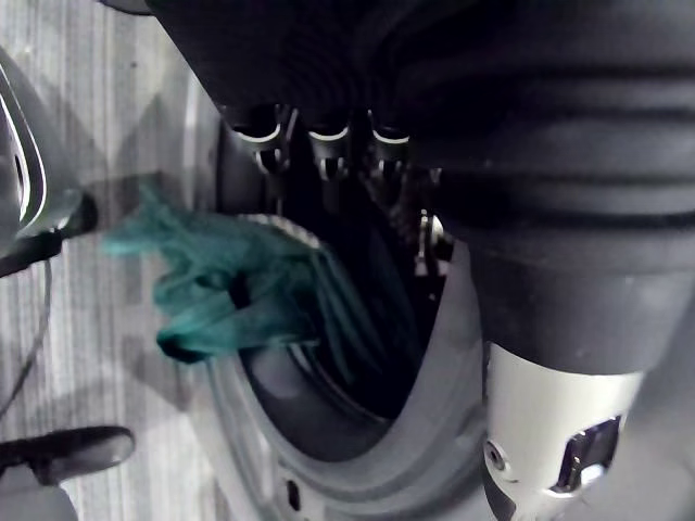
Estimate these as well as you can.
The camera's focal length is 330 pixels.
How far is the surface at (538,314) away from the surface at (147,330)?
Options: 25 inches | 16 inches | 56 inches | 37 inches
25 inches
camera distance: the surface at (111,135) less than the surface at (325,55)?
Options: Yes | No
No
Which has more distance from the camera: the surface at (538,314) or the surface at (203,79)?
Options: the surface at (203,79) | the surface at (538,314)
the surface at (203,79)
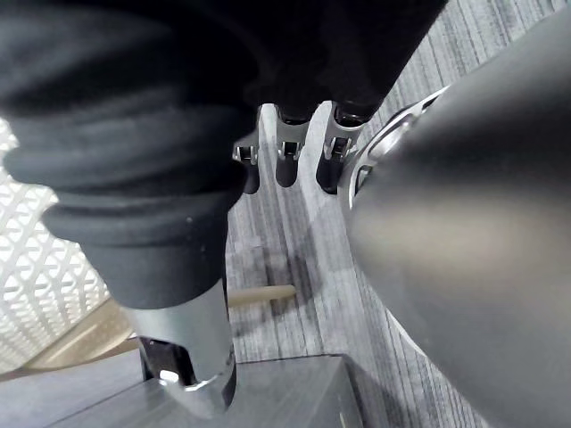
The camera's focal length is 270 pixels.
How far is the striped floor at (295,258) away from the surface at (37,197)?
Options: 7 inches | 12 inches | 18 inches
18 inches
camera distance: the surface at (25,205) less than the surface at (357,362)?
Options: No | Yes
Yes
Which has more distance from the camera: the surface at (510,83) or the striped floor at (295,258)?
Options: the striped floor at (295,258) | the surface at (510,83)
the striped floor at (295,258)
